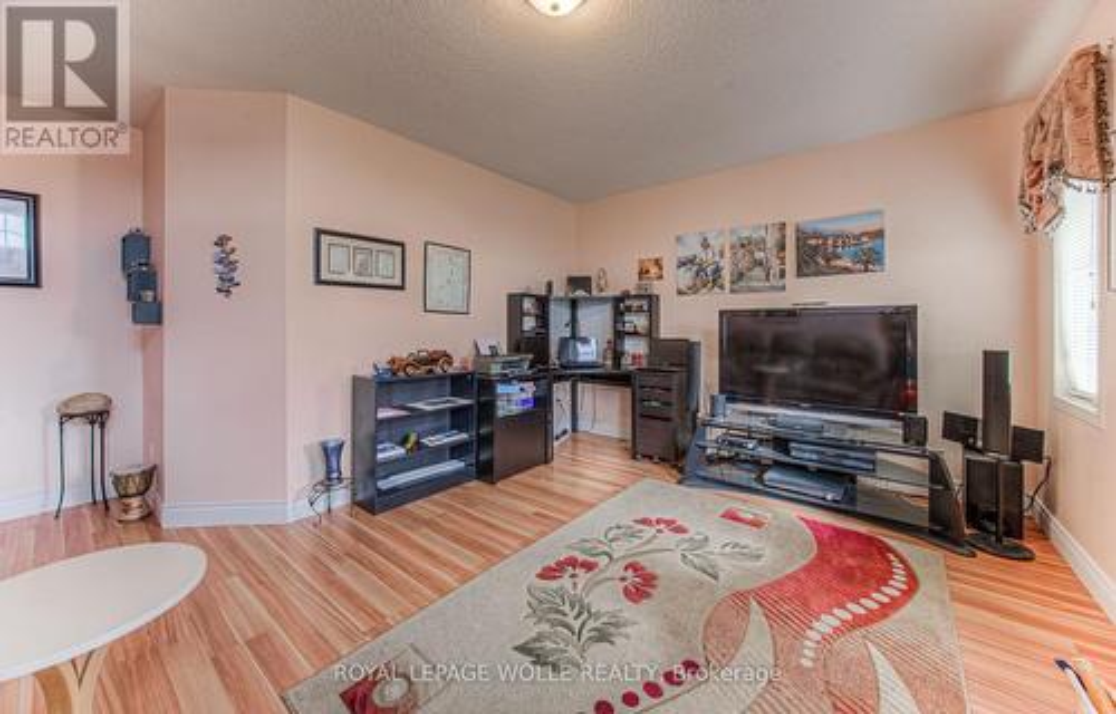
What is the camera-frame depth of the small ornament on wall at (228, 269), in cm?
254.7
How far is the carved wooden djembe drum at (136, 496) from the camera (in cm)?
260.2
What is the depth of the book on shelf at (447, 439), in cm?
321.7
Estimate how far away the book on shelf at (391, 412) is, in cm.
287.3
